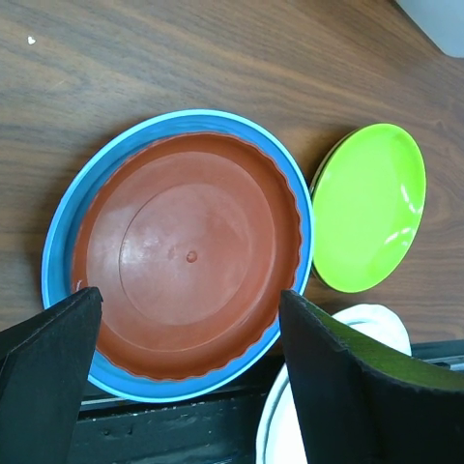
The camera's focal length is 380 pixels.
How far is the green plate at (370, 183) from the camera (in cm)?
35.4
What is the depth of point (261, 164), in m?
0.269
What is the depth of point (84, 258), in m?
0.225
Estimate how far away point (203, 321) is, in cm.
28.4
